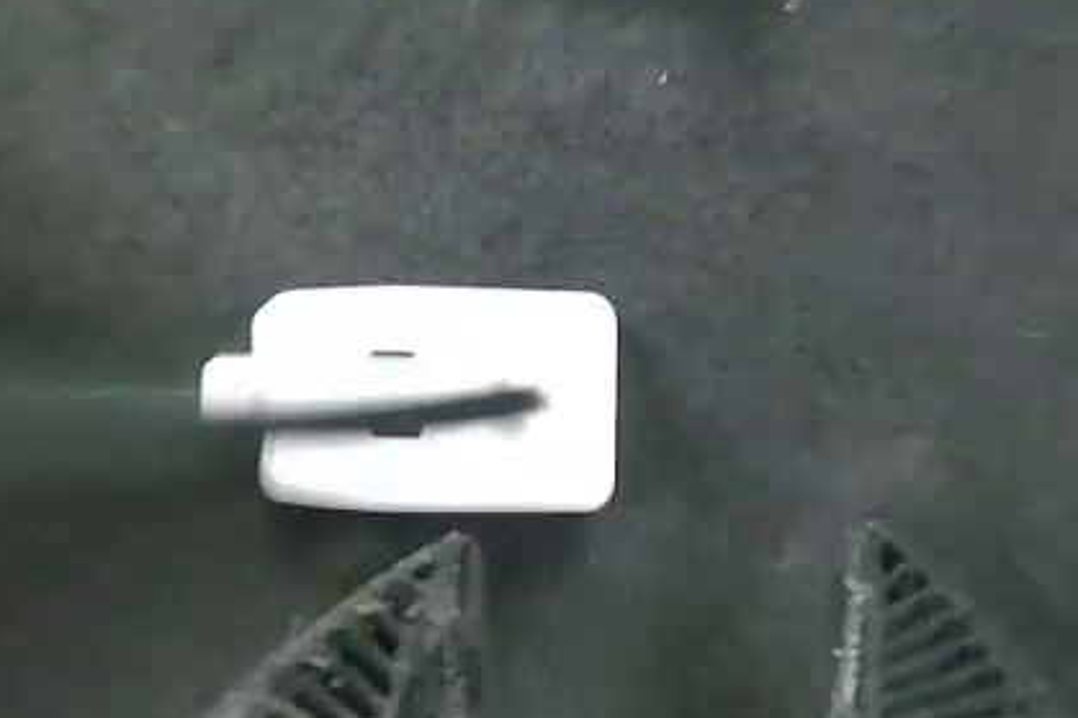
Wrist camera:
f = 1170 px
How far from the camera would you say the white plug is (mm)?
About 164mm from the camera.

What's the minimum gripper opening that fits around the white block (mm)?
The white block: about 32mm.

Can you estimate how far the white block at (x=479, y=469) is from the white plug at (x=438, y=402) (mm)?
Around 11mm, point to point.

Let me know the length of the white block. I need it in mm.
Around 58mm, longest side.

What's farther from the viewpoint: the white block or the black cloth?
I think the black cloth.

